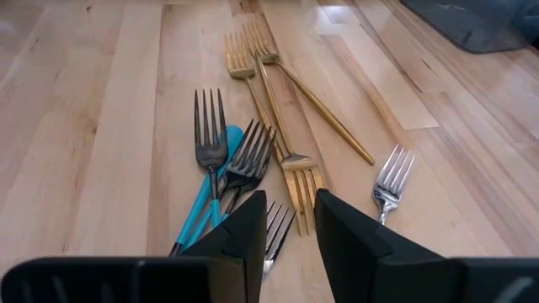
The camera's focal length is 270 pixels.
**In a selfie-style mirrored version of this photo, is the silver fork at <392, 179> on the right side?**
no

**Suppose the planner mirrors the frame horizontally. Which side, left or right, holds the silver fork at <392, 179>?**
left

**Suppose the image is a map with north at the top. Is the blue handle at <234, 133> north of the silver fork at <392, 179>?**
yes

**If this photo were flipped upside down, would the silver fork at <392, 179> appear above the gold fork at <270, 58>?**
yes

